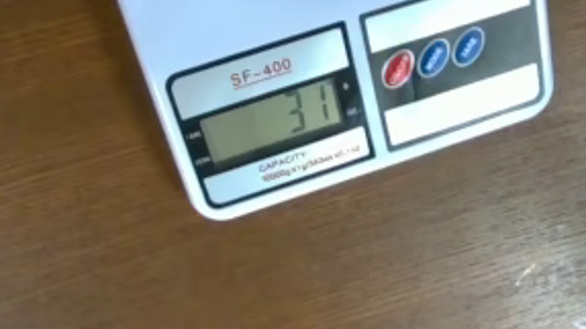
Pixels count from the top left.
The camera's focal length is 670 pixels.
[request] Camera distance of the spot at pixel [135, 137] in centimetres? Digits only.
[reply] 26.1
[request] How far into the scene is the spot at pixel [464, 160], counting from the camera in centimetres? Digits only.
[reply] 28.7
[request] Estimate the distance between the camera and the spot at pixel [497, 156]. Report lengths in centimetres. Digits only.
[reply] 28.8
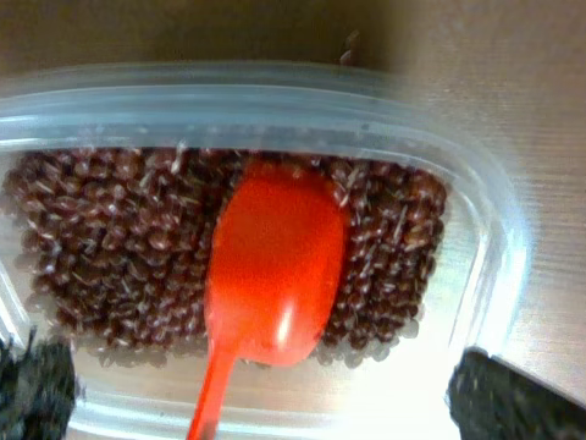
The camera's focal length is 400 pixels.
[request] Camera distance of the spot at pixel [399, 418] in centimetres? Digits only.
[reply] 24.3
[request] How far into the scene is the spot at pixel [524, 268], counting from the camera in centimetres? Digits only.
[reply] 18.2
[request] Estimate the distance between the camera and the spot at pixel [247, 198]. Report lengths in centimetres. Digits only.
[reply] 11.1
